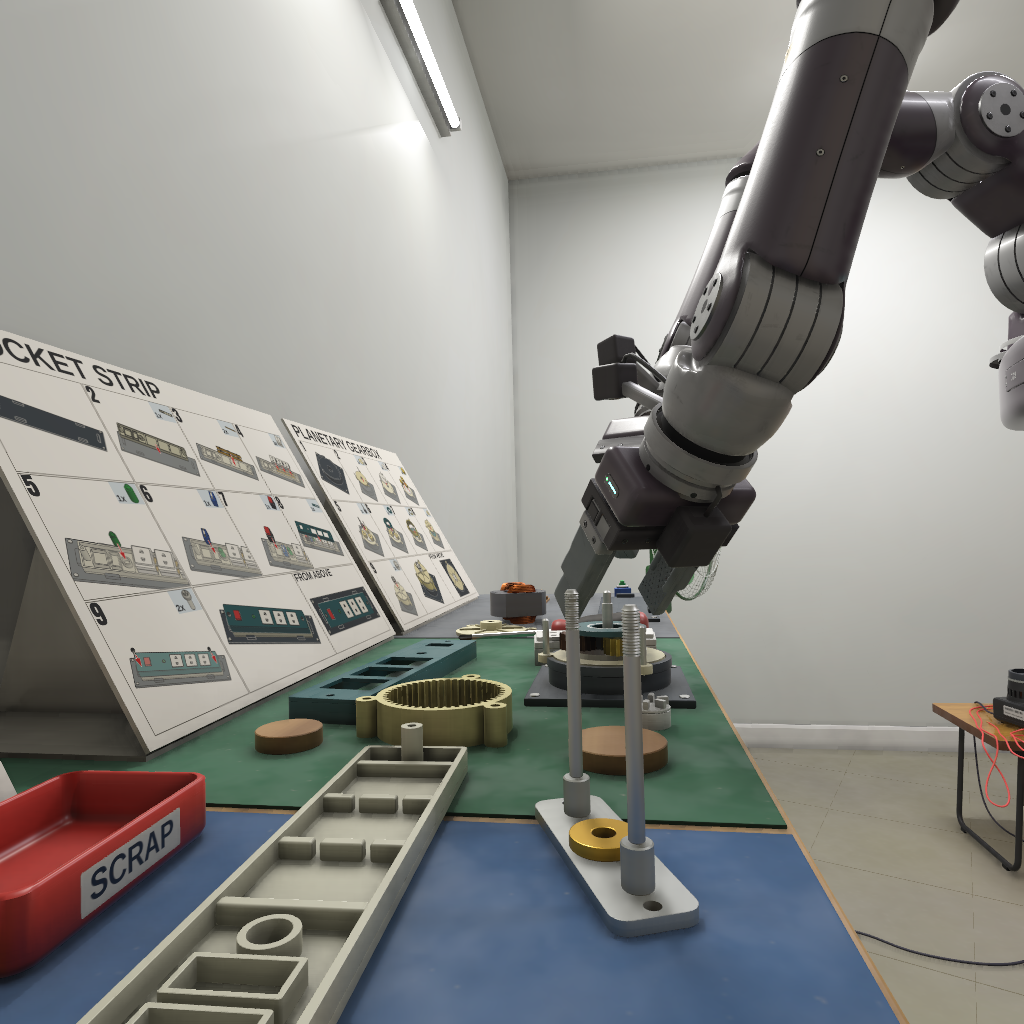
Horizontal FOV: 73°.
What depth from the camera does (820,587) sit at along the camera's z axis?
9.780 feet

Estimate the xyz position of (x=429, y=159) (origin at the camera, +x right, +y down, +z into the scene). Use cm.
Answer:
(-21.5, -92.0, 180.1)

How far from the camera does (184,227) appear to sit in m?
0.751

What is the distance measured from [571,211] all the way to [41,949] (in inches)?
132.38

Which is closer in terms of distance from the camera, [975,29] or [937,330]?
[975,29]

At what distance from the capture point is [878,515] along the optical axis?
2952 mm

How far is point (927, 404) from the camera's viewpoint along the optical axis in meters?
2.931

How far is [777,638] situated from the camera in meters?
3.003

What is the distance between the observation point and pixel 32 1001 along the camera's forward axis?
0.184m

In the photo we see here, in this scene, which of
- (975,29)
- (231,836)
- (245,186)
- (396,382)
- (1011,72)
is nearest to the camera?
(231,836)

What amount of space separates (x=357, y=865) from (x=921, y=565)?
10.562 ft

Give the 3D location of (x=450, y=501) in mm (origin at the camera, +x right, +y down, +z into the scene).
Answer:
(-171, -29, 1925)

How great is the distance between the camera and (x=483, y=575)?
2.368m

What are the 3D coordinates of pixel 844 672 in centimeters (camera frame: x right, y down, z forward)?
(142.5, 68.8, 295.9)

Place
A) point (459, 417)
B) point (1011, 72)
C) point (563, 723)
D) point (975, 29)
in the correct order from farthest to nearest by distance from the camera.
point (1011, 72) > point (975, 29) > point (459, 417) > point (563, 723)

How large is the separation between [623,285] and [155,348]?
2725 millimetres

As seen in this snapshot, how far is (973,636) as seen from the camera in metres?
2.886

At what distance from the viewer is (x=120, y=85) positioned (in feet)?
2.159

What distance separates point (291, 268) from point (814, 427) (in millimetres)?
2579

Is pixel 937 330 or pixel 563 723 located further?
pixel 937 330

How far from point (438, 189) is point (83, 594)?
5.762ft

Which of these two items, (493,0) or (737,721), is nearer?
(493,0)

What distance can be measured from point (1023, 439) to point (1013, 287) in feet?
8.734
